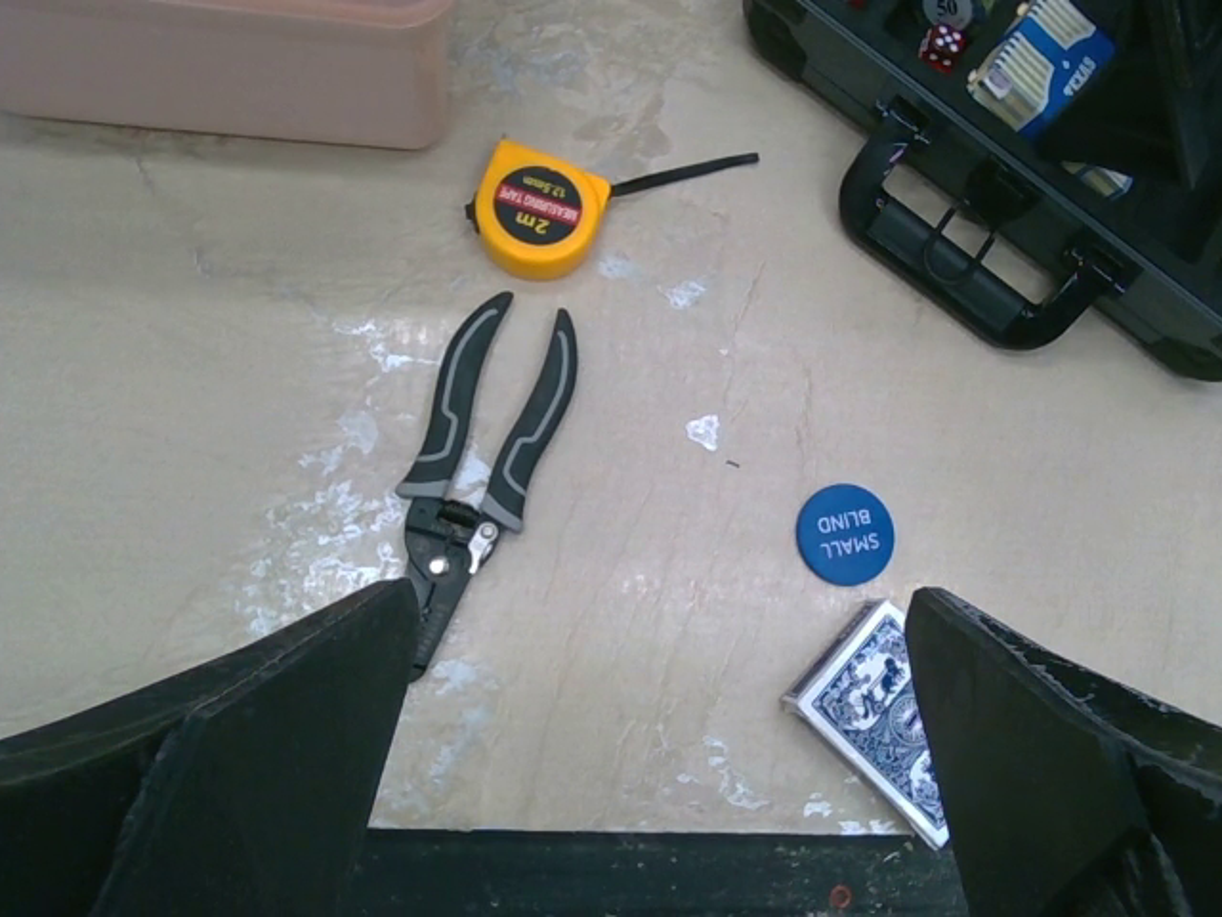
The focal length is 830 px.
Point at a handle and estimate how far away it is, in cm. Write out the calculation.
Pixel: (558, 373)
Edges: (498, 522), (572, 328)
Size in pixels = sqrt((572 - 498)**2 + (522 - 328)**2) = 208 px
Actual size ~ 9.5 cm
Depth = focal length * actual size / size in pixels = 830 * 9.5 / 208 = 37.9 cm
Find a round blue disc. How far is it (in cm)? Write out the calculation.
Pixel: (844, 524)
Edges: (810, 499), (882, 571)
Size in pixels = sqrt((882 - 810)**2 + (571 - 499)**2) = 102 px
Actual size ~ 4.9 cm
Depth = focal length * actual size / size in pixels = 830 * 4.9 / 102 = 39.9 cm
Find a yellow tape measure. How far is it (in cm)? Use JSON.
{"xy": [537, 209], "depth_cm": 37.9}
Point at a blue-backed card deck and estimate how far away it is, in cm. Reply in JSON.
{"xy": [850, 696], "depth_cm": 36.5}
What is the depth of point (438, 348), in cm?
37.7
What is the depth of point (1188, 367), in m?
0.44
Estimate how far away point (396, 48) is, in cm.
30.5
